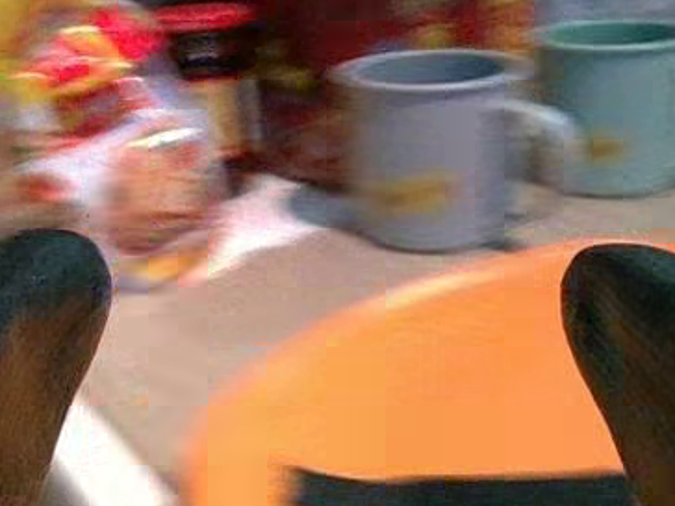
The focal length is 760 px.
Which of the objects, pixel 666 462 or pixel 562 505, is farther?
pixel 562 505

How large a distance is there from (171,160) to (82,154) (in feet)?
0.15

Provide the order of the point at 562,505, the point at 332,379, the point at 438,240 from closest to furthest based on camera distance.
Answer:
1. the point at 562,505
2. the point at 332,379
3. the point at 438,240

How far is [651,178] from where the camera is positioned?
0.40 m

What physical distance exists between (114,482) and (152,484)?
13 mm

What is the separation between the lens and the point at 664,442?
0.09 m

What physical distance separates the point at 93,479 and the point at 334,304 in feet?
0.41

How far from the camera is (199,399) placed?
26.4cm

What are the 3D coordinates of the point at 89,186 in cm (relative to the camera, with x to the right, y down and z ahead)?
(-10.4, -2.8, 30.8)

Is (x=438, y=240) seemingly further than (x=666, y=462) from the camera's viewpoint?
Yes

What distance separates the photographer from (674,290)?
0.08m

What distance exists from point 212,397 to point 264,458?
49 millimetres

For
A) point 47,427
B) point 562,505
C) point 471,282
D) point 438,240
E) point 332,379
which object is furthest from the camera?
point 438,240

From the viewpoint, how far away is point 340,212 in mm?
416

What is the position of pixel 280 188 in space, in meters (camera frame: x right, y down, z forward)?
(-0.034, -0.040, 0.456)

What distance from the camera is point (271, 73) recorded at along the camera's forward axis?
0.43 m

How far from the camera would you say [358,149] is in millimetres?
362

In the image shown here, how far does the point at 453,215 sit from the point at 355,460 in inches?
6.17

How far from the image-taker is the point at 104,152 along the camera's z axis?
31.7 cm

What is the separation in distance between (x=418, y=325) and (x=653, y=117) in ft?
0.63

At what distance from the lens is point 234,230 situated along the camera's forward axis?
0.40 metres

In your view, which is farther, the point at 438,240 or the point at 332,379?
the point at 438,240

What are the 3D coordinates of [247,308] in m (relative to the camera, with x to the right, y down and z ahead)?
(-0.038, 0.024, 0.322)
